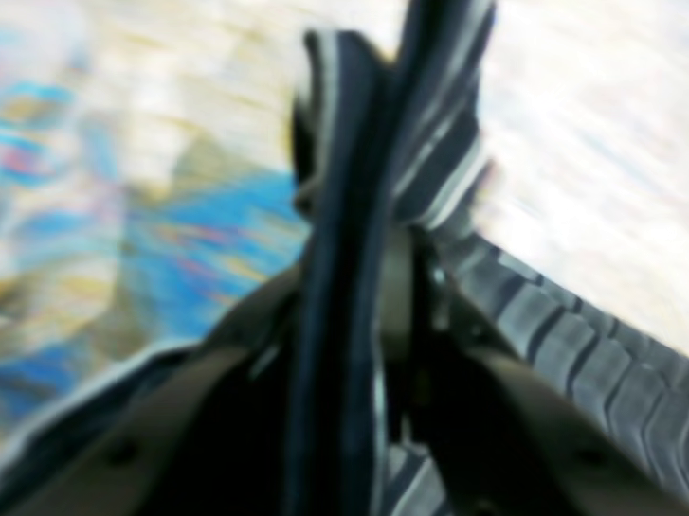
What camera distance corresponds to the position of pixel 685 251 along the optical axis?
274 millimetres

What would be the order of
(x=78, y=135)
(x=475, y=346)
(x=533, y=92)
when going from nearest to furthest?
(x=475, y=346) → (x=78, y=135) → (x=533, y=92)

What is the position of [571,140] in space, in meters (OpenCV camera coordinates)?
(0.111, -0.057, 0.249)

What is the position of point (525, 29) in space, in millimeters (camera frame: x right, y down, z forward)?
(84, -105, 240)

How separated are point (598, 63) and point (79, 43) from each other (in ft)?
0.746

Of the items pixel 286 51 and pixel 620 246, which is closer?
pixel 286 51

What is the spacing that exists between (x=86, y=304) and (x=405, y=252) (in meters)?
0.127

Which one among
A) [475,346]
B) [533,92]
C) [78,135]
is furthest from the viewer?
[533,92]

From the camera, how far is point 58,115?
180 millimetres

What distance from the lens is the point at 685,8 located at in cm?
27.5

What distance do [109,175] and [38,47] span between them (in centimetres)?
4.6

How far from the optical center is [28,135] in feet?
0.580

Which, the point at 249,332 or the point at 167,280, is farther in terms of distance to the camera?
the point at 167,280

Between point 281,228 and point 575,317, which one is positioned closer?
point 281,228

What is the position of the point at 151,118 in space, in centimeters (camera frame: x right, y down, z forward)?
(-6.8, -4.8, 18.8)

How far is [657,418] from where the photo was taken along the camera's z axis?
0.250 metres

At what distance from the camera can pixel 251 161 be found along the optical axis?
198 millimetres

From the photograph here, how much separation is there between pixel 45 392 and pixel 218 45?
13.5cm

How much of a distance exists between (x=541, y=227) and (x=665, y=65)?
11.9 cm

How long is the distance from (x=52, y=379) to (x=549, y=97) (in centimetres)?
23.8

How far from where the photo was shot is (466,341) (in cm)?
8.5

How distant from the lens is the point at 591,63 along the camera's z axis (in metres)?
0.253

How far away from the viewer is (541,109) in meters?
0.243
